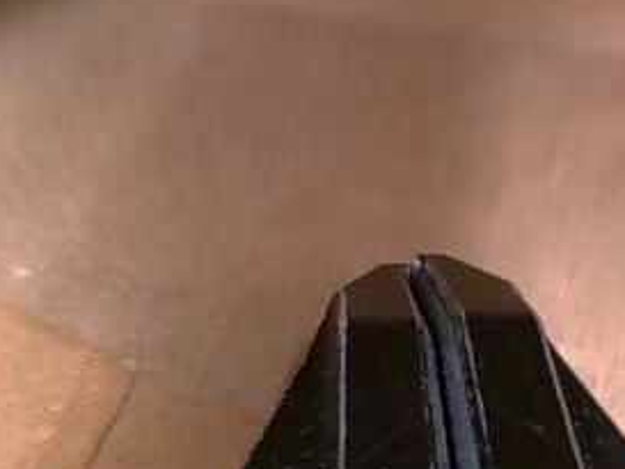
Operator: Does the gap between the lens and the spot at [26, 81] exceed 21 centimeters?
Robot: nope
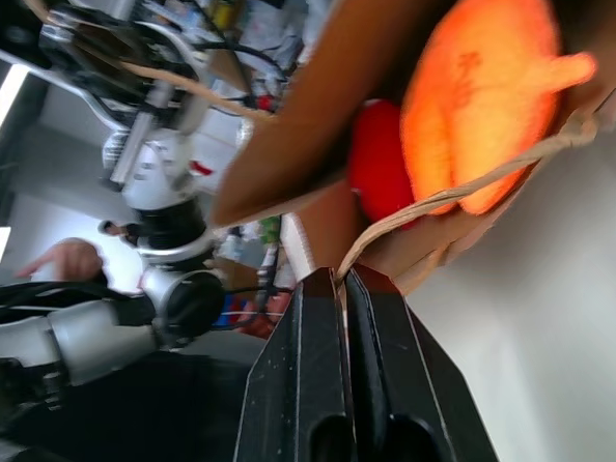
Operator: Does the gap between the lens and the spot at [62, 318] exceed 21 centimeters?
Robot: yep
